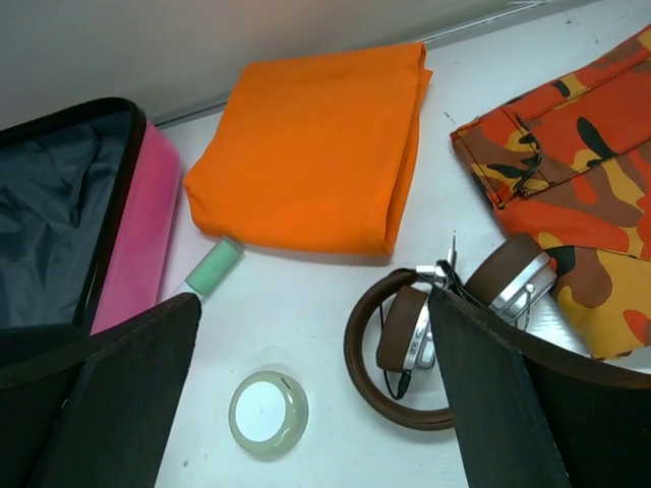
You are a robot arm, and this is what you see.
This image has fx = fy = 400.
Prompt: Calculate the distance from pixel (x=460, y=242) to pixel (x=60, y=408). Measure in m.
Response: Roughly 0.374 m in a straight line.

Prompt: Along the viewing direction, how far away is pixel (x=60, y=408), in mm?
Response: 73 mm.

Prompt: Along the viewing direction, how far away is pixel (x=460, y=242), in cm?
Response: Approximately 39.9 cm.

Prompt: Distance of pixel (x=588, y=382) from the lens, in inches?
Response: Depth: 2.5 in.

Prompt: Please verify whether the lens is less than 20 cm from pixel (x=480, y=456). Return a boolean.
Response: True

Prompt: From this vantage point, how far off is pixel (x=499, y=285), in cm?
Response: Pixel (x=499, y=285) sits about 30.5 cm away.

